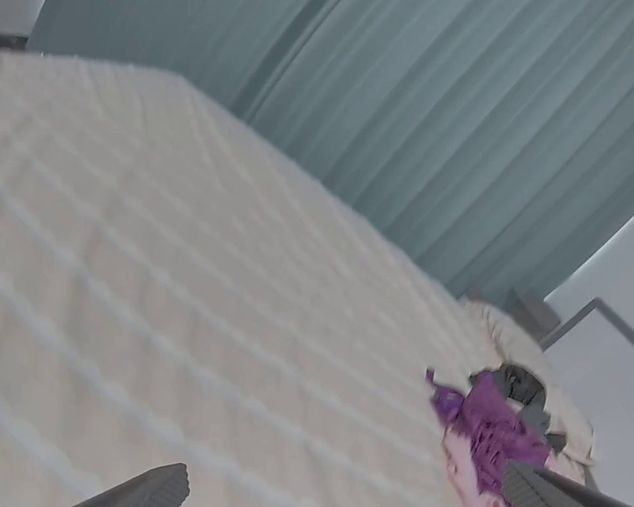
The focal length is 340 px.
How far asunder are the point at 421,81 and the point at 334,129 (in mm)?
429

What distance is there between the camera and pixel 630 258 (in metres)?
1.206

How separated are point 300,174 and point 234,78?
0.680 meters

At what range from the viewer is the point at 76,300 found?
0.923ft

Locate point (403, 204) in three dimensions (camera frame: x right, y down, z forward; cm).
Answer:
(39.4, -23.2, 152.2)

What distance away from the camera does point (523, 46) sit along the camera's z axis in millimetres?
1204

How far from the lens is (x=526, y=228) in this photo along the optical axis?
4.896 feet

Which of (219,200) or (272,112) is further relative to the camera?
(272,112)

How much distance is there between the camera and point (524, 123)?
1308 millimetres

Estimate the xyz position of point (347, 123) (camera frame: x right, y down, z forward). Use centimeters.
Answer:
(12.7, -57.2, 145.4)

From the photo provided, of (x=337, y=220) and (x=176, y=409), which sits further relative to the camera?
(x=337, y=220)

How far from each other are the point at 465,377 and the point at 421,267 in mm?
911

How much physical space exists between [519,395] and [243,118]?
59.49 inches

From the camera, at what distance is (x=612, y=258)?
1.312 metres

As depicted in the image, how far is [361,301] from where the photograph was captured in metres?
0.690

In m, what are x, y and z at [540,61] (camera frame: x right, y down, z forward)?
(0.946, -0.882, 1.207)

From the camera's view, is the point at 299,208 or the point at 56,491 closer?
the point at 56,491

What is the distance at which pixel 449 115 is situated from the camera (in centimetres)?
136.4

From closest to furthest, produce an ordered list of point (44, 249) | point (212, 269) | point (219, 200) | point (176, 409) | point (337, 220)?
point (176, 409) < point (44, 249) < point (212, 269) < point (219, 200) < point (337, 220)

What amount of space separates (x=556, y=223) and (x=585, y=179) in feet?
0.862

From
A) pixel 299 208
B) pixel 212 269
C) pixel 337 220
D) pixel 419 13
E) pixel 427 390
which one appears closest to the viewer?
pixel 212 269

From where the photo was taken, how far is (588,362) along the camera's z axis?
1.053 metres

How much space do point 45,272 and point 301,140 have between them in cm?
135.0
